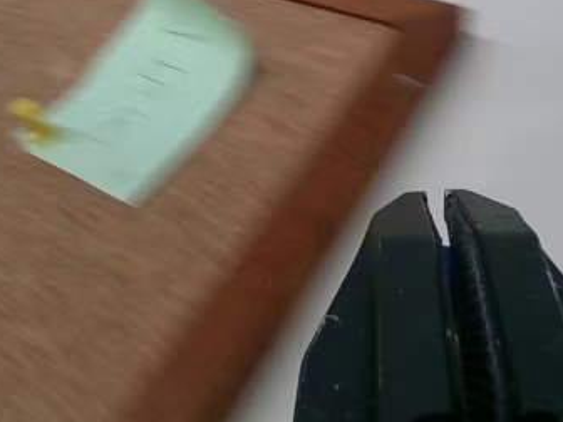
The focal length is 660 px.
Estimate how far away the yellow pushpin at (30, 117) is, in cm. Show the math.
Real size ≈ 1.4 cm
Opposite edges: (17, 100), (48, 139)
Size in the image = √((48 − 17)² + (139 − 100)²) = 50 px
Distance = focal length × real size / size in the image = 660 × 1.4 / 50 = 18.5 cm
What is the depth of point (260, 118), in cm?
19.9
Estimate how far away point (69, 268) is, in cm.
16.7
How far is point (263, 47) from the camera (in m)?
0.221
